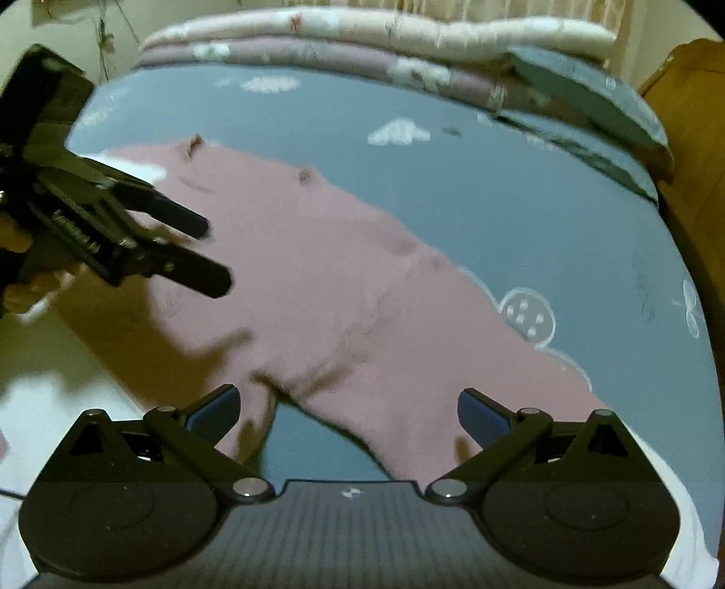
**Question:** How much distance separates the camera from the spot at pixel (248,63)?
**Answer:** 760 mm

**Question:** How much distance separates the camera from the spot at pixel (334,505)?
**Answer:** 51 mm

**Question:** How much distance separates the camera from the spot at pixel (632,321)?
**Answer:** 223 mm

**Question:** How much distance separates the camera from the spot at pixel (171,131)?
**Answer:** 390 mm

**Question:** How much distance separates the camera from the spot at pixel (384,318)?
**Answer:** 193 mm

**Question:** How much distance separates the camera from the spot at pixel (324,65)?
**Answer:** 680 mm

